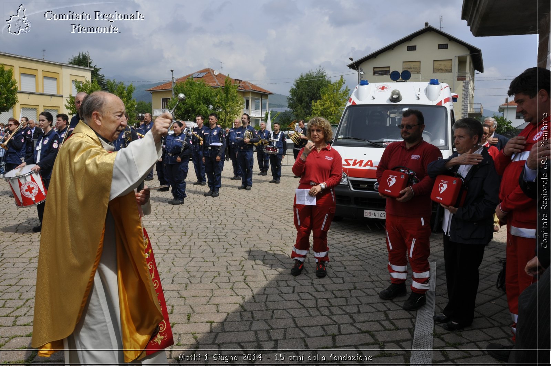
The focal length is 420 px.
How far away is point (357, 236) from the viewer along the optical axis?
762cm

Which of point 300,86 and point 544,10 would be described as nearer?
point 544,10

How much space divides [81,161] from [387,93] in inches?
277

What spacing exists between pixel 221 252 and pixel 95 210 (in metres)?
4.16

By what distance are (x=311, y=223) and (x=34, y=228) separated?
17.4 ft

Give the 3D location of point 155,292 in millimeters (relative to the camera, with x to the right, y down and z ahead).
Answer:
(-780, 716, 2730)

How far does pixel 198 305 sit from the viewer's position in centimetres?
443

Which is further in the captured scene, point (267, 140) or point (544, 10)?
point (267, 140)

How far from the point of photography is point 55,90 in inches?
669

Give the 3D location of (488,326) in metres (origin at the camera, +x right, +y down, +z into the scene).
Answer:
(2.06, 1.39, 4.06)

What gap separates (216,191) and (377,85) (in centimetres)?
568

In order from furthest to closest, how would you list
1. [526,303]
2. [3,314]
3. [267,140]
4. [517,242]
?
[267,140] > [3,314] > [517,242] > [526,303]

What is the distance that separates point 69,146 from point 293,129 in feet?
36.6

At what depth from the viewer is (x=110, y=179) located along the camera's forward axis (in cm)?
238

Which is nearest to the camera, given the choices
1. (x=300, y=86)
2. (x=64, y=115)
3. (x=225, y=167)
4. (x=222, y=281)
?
(x=222, y=281)

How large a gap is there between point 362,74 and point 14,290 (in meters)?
21.6

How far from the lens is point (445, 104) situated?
26.3 feet

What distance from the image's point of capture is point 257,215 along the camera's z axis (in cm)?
951

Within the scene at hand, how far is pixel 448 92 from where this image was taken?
326 inches

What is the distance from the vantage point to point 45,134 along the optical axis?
775 centimetres

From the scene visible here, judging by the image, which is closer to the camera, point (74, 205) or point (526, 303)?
point (526, 303)

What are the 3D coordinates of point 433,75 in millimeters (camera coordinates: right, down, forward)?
(6485, -4403, 17172)

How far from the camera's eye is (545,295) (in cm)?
161
